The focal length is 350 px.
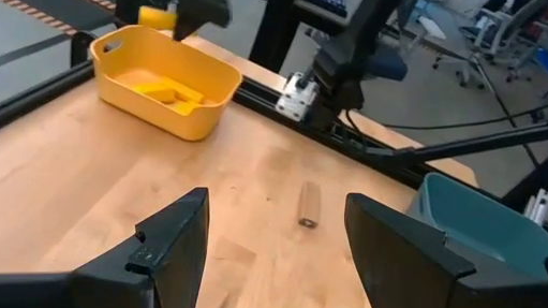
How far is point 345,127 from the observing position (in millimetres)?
672

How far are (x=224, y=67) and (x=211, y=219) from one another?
10.37 inches

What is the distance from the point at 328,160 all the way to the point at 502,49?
455.0 cm

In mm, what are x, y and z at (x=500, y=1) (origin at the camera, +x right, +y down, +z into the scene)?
(2631, -1778, 4161)

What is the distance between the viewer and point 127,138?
47.2cm

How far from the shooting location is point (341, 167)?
24.14 inches

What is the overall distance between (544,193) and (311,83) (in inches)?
17.40

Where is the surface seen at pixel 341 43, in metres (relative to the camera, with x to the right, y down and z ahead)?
(0.108, -0.178, 0.564)

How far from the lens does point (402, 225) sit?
8.4cm

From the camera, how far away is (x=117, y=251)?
0.066m

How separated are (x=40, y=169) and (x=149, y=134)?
0.489 feet

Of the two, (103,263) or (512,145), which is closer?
(103,263)

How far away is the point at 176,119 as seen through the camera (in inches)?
18.97

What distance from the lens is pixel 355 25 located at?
547mm

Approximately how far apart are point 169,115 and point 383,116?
237.0 centimetres

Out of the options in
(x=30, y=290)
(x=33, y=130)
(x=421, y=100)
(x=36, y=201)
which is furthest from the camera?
(x=421, y=100)

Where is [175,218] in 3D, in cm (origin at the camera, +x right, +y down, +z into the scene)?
(-2.4, 1.6, 8.3)

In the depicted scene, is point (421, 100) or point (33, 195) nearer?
point (33, 195)

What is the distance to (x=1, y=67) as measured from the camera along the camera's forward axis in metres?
1.674

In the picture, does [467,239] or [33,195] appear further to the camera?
[467,239]

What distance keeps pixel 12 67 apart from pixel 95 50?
1684mm

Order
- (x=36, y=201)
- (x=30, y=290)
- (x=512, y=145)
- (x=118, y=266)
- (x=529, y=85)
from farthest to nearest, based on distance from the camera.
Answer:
(x=529, y=85), (x=512, y=145), (x=36, y=201), (x=118, y=266), (x=30, y=290)

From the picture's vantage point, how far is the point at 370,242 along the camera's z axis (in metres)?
0.090
